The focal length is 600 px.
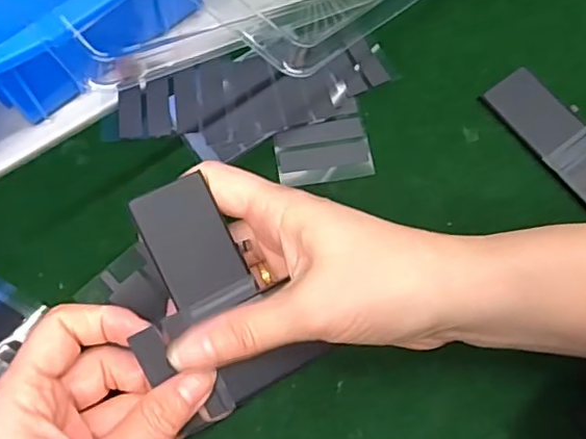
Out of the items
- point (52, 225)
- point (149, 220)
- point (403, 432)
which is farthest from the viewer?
point (52, 225)

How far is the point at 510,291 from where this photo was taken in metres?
0.220

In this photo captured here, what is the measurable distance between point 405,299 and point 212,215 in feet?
0.292

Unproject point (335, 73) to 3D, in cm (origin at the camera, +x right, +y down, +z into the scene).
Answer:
(2.4, -8.2, 33.6)

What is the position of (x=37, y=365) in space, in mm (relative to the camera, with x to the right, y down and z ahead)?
(-96, 55, 226)

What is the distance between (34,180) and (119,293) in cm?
8.1

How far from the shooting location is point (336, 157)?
12.58 inches

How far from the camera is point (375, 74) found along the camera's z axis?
33.6cm

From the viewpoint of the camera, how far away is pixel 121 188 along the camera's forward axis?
1.025 ft

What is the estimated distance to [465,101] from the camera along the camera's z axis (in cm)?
33.6

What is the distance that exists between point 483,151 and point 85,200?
0.213 meters

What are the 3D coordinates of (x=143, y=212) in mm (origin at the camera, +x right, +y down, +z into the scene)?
(-62, -3, 245)

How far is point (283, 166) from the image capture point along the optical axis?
31.8 cm

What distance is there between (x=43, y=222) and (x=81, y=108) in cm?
6.5

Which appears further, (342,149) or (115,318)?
(342,149)

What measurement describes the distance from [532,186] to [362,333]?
157 mm

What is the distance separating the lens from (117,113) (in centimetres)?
32.2

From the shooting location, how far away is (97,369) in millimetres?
250

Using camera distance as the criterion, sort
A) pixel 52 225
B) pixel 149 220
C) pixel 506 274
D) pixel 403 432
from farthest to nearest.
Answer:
pixel 52 225 → pixel 403 432 → pixel 149 220 → pixel 506 274

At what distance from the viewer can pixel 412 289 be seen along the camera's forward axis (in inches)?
8.46

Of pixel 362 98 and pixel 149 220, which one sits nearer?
pixel 149 220

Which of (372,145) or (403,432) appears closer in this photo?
(403,432)
